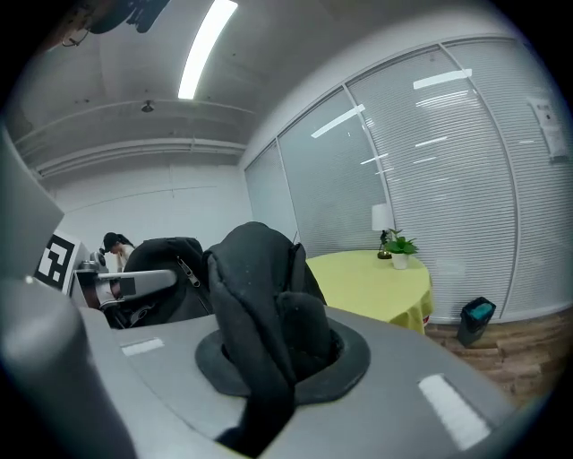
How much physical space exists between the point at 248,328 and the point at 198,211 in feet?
8.96

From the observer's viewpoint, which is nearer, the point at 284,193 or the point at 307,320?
the point at 307,320

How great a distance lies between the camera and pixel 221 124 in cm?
237.8

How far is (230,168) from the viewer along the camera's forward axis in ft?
8.76

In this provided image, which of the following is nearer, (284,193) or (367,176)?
(367,176)

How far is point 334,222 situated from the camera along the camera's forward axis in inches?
55.78

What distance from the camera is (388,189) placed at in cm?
97.1

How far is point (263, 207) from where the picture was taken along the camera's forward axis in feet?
7.67

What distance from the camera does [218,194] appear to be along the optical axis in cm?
246.0

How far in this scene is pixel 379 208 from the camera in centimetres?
83.8

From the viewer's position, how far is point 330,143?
4.132 ft

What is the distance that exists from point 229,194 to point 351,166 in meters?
2.29

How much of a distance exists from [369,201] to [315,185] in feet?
2.06

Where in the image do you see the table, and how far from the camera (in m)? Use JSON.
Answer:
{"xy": [376, 277], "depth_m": 0.652}

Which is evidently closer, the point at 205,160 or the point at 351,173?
the point at 351,173

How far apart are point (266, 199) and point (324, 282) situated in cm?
178.1

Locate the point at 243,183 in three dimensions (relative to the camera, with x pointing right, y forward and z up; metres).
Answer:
(-0.912, 2.707, 0.993)

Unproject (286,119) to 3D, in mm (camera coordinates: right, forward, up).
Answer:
(-15, 1605, 1565)
